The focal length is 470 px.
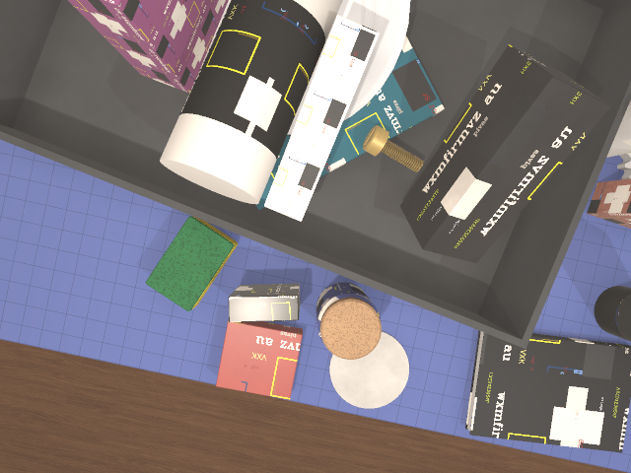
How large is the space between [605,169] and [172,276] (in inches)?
20.52

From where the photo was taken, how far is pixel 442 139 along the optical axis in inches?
21.86

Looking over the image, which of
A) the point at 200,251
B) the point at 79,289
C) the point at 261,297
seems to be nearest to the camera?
the point at 261,297

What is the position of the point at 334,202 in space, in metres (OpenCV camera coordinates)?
(0.023, -0.040, 0.556)

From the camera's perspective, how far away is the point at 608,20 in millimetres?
531

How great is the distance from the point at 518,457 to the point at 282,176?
50.70 inches

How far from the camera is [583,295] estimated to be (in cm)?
56.8

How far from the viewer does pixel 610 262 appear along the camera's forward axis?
56.7 cm

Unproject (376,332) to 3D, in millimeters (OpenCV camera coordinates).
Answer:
(58, 93, 455)

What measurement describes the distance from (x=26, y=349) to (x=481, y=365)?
1257 millimetres

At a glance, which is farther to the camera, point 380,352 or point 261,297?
point 380,352

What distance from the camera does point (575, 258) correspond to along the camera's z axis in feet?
1.86

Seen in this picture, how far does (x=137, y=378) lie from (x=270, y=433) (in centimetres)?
40.1

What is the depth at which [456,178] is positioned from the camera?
0.45m

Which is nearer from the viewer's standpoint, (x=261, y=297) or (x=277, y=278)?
(x=261, y=297)

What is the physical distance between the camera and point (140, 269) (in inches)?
21.99

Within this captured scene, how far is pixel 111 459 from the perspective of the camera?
4.336ft

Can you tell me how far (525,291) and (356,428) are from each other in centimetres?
98.7

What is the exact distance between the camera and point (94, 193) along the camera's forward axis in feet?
1.82

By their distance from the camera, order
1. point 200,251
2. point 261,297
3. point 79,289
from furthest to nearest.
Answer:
point 79,289
point 200,251
point 261,297

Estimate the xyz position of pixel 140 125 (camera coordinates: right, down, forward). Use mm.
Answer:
(-203, -129, 549)

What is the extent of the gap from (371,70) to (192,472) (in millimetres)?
1254
